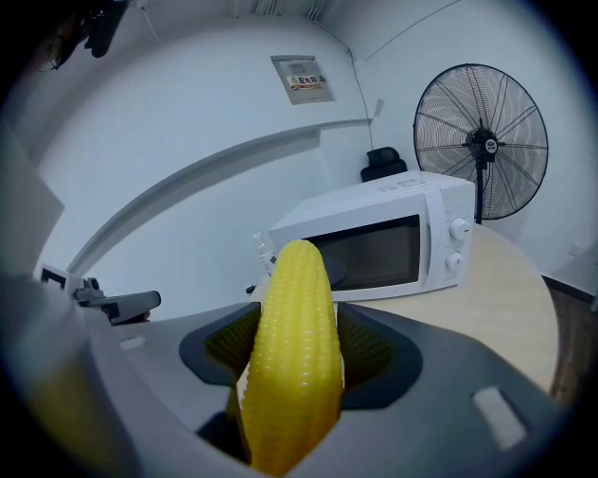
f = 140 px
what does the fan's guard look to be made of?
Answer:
Thin metal wire
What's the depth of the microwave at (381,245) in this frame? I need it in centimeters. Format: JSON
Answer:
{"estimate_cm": 26.1}
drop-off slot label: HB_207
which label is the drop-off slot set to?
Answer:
HB_207
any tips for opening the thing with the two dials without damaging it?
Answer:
Pull the door open gently from its edge and keep the body steady so it doesn't slide on the table.
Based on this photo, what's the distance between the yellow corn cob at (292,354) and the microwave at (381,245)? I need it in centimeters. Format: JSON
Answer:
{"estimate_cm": 26.7}
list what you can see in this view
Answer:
A yellow corn cob in the gripper, a white microwave on a round table, a big black fan and a panel on the wall.
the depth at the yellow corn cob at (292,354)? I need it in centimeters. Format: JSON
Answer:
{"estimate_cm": 5.8}
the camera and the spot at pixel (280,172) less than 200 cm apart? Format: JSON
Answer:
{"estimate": true}
